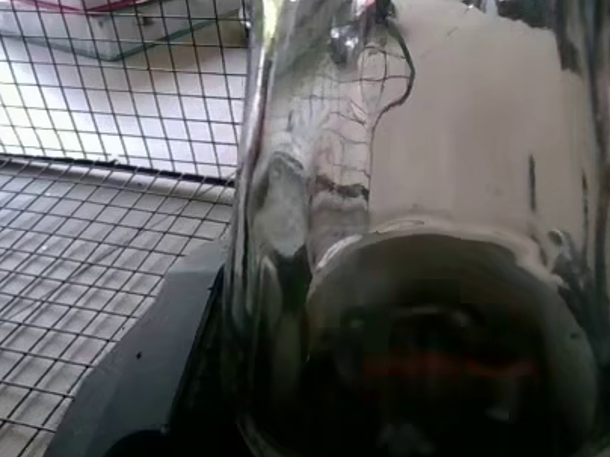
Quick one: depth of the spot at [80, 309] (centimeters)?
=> 23.7 cm
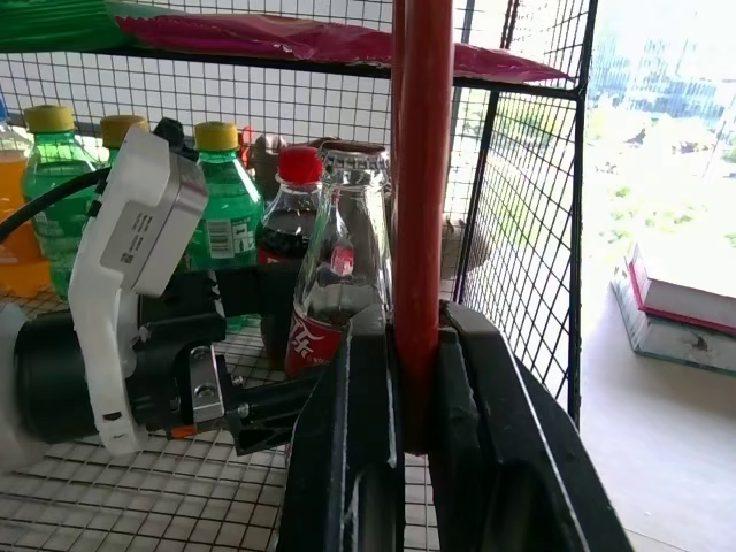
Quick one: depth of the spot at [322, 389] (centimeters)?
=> 6.7 cm
